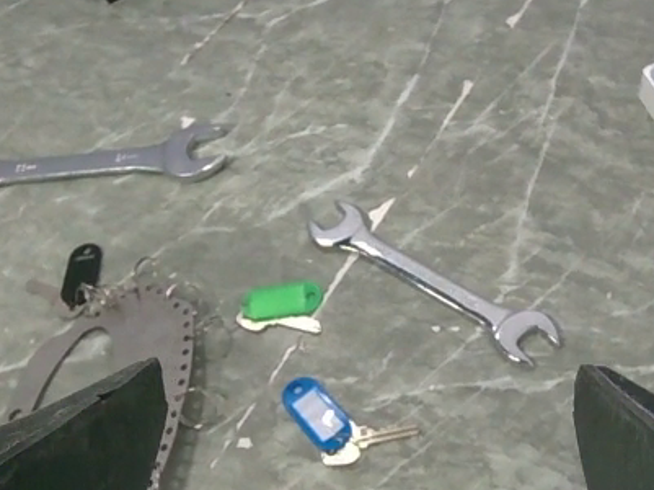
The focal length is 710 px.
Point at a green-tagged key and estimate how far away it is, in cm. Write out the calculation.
Pixel: (291, 299)
Endpoints: (242, 306), (321, 295)
Apparent size = sqrt((321 - 242)**2 + (306 - 295)**2) = 80 px
Real size ~ 4.8 cm
Distance = focal length * real size / apparent size = 710 * 4.8 / 80 = 42.6 cm
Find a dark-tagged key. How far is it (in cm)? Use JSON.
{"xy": [83, 262], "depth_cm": 46.2}
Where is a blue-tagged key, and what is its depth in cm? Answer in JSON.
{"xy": [325, 422], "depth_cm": 37.7}
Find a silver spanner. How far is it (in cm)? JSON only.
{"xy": [348, 234], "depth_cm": 43.8}
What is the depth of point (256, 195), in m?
0.473
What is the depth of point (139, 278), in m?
0.452
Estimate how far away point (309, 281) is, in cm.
43.0
